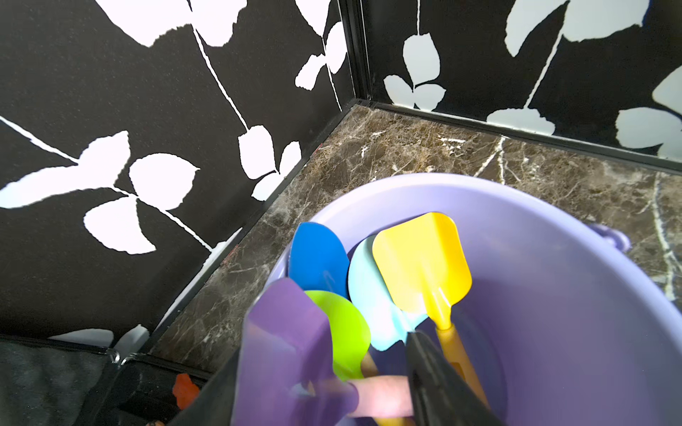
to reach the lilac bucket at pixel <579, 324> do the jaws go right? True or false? true
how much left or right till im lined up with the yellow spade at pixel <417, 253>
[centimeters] right: 6.6 centimeters
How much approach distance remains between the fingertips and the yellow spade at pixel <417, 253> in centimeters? 9.1 centimeters
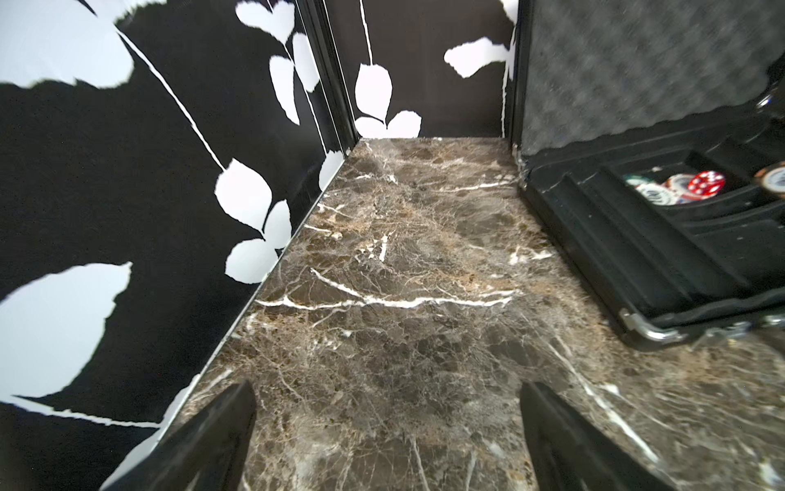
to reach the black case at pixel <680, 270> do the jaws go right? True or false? true
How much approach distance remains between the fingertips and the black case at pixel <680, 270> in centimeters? 13.8 centimeters
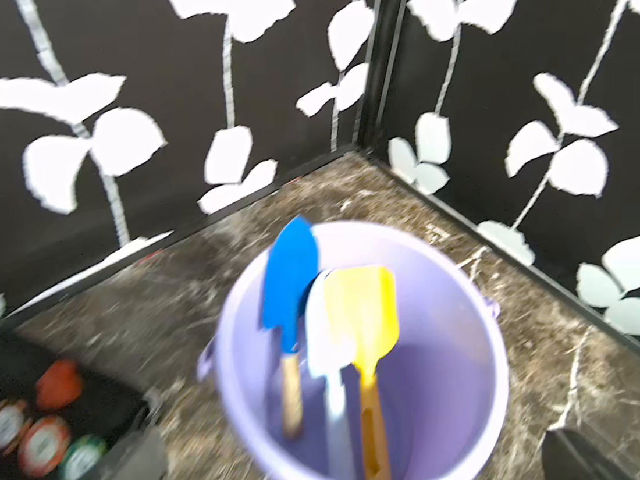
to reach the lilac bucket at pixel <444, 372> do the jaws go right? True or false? true
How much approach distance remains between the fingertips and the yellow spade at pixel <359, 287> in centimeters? 24.3 centimeters
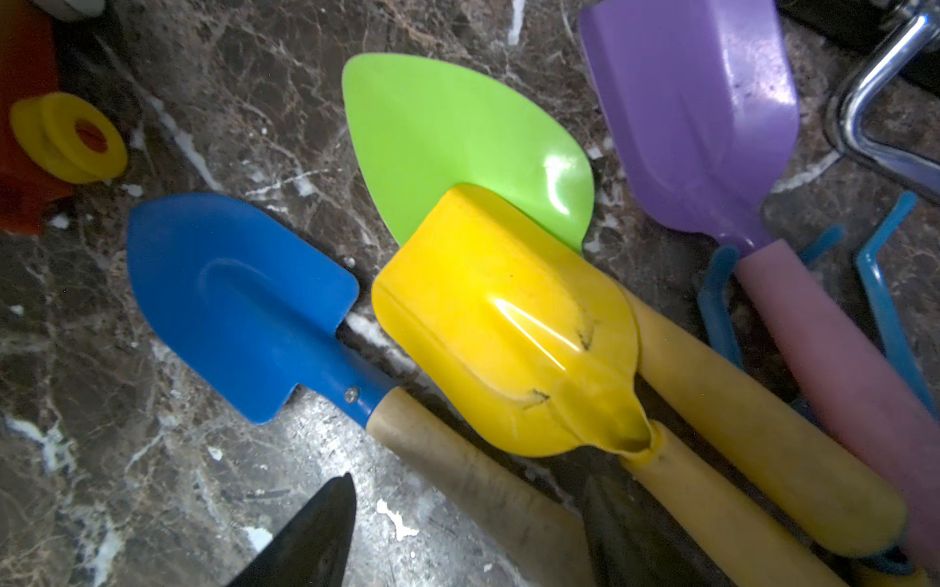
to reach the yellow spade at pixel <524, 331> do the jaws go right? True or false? true
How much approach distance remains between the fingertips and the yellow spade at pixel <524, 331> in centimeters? 2.6 centimeters
